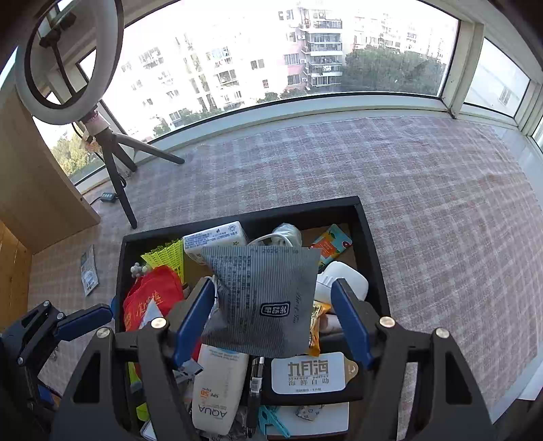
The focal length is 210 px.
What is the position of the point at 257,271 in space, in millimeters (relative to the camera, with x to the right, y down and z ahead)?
(-8, 24, 110)

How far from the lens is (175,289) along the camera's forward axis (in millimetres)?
192

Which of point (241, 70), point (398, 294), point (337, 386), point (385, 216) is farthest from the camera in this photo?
point (241, 70)

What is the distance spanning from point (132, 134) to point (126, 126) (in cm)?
2.6

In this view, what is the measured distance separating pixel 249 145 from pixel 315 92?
0.193m

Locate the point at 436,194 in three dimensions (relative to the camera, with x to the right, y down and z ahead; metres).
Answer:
(0.284, -0.055, 0.275)

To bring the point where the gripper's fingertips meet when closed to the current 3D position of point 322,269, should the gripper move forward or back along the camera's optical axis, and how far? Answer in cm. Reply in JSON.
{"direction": "forward", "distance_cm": 11.3}

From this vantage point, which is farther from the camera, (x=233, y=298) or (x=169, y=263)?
(x=169, y=263)

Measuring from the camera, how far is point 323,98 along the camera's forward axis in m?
0.386

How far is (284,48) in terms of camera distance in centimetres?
28.2

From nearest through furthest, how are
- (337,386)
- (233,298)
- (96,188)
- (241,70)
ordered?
(233,298) → (337,386) → (241,70) → (96,188)

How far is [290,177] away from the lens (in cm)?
32.5

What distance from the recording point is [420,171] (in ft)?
0.977

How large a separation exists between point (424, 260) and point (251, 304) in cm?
25.9

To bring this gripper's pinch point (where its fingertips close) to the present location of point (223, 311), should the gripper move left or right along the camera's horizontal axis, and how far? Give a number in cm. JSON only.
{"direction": "left", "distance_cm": 2.9}

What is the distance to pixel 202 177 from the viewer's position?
1.156ft

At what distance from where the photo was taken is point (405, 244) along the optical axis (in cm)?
25.1

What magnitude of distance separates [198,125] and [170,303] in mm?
373

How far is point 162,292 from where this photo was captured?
18.3cm

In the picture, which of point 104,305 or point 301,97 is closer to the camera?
point 104,305

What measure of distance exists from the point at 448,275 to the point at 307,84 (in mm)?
432

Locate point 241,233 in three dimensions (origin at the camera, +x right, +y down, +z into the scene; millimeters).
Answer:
(-34, 8, 235)

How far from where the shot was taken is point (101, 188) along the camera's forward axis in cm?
40.7

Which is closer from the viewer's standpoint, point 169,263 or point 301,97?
point 169,263

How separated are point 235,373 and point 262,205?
0.228m

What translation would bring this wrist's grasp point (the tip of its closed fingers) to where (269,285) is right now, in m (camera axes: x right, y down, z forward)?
(-0.002, -0.004, -0.019)

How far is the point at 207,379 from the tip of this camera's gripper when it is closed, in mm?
120
